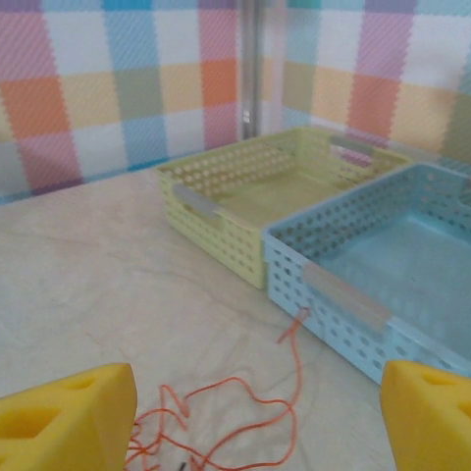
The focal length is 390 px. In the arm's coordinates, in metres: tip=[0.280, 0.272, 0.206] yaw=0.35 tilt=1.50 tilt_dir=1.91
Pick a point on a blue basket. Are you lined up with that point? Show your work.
Blue basket: at (427, 264)
Spot straight below the gripper: below the image
Error right in the image: about 0.208 m
Error up in the image: about 0.310 m
Image right, in the arm's axes = (cos(yaw), sin(yaw)) = (cos(0.35), sin(0.35)) = (0.939, 0.343)
Image up, in the arm's axes = (-sin(yaw), cos(yaw)) = (-0.343, 0.939)
Move = error right * image right + error up * image up = 0.208 * (0.939, 0.343) + 0.310 * (-0.343, 0.939) = (0.089, 0.362) m
New position = tip + move = (0.280, 0.272) + (0.089, 0.362) = (0.369, 0.634) m
Length of the move = sqrt(0.089^2 + 0.362^2) = 0.373 m
Lined up (within 0.02 m)? 0.373 >= 0.02, so no
